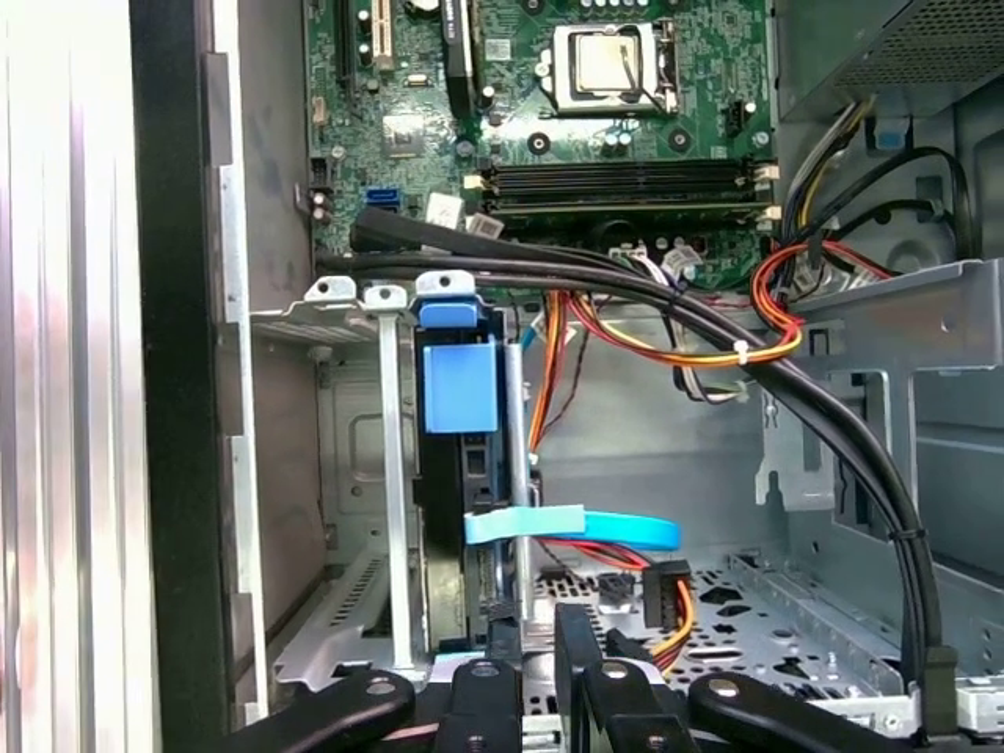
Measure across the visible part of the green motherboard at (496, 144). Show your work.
Actual span ≈ 24.4 cm
Endpoints: (311, 144), (772, 144)
Span in the image = 772 - 311 = 461 px
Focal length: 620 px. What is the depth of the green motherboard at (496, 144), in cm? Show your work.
Distance = focal length * actual span / span in the image = 620 * 24.4 / 461 = 32.8 cm
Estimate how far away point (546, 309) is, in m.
0.271
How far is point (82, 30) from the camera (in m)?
0.339
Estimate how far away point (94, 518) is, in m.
0.340
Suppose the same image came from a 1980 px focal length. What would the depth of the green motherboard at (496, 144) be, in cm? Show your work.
Distance = focal length * actual span / span in the image = 1980 * 24.4 / 461 = 104.8 cm
